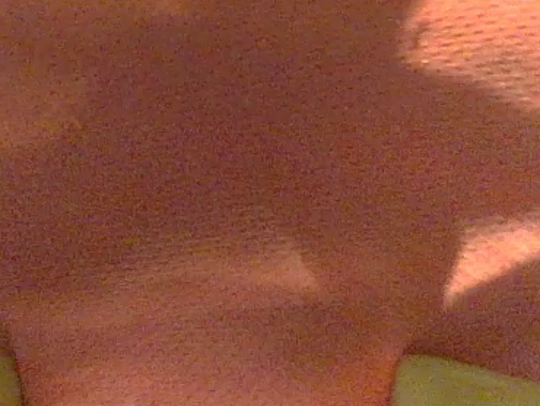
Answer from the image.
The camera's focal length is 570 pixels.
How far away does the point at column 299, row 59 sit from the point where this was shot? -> 0.079 meters
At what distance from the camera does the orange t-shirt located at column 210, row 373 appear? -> 0.092 meters
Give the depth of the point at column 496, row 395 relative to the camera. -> 0.081 meters
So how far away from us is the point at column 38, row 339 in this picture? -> 0.090 meters
